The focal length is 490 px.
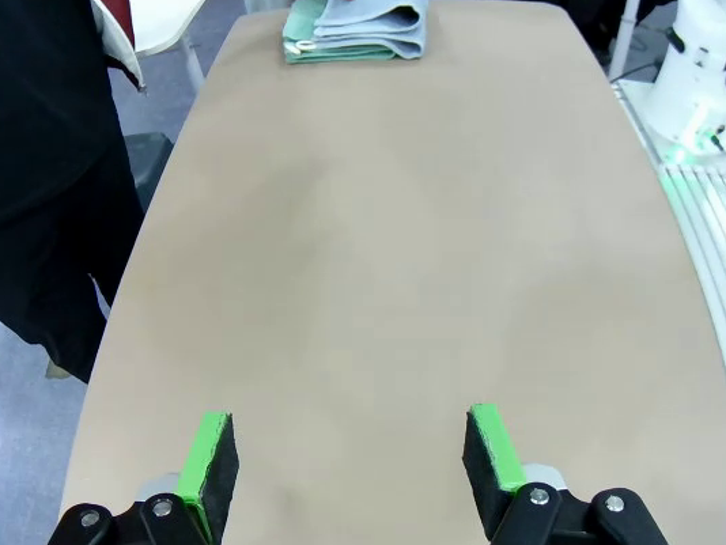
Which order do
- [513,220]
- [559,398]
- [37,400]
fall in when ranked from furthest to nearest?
[37,400] → [513,220] → [559,398]

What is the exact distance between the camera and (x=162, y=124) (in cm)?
213.6

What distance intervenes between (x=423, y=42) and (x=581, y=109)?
0.787 feet

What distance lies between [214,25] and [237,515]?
3.042 m

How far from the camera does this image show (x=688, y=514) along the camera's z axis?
11.83 inches

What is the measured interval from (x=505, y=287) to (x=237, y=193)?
1.001 feet

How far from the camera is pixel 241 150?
0.582 meters

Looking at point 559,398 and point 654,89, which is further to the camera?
point 654,89

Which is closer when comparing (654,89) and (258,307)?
(258,307)

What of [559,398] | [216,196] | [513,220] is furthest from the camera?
[216,196]

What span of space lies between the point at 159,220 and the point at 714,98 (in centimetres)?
85.6

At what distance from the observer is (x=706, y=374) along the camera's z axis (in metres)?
0.366

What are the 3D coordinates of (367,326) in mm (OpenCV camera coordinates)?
(4, 47, 427)

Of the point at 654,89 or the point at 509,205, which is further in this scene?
the point at 654,89

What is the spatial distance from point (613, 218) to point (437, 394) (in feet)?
0.898

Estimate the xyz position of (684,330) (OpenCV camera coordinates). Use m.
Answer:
(0.303, 0.051, 0.394)

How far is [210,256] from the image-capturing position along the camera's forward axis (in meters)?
0.488

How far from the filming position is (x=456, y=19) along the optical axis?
29.12 inches

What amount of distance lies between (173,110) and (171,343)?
6.839ft

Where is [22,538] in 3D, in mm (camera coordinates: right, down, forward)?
(-1046, 809, 1096)

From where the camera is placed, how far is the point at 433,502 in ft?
1.104

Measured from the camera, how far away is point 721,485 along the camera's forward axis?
1.010 ft

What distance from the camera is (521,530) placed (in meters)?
0.085
